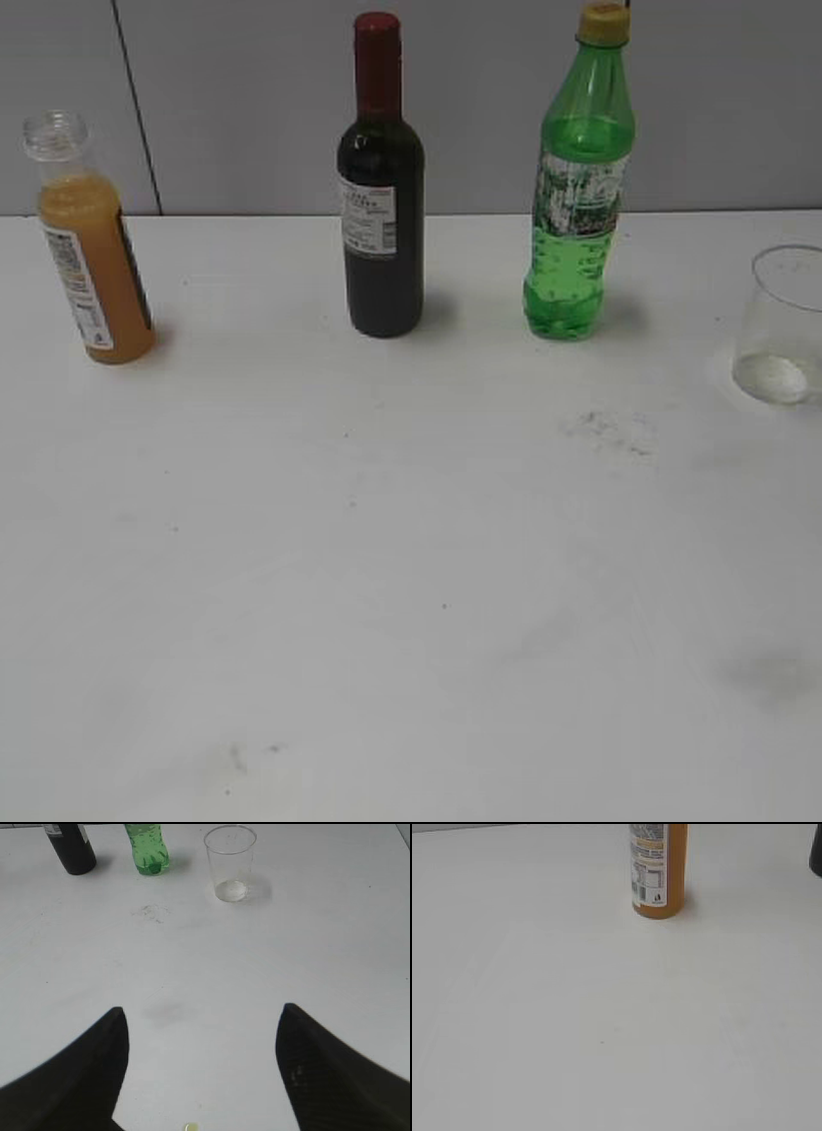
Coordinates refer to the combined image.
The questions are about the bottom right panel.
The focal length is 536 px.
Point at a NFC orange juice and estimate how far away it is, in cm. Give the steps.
Pixel: (657, 854)
Opposite edges: (631, 856), (686, 856)
Apparent span = 686 - 631 = 55 px
True span: about 5.1 cm
Depth = focal length * true span / apparent span = 536 * 5.1 / 55 = 49.7 cm
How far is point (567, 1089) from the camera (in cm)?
39.8
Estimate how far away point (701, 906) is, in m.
0.540
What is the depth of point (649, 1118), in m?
0.382
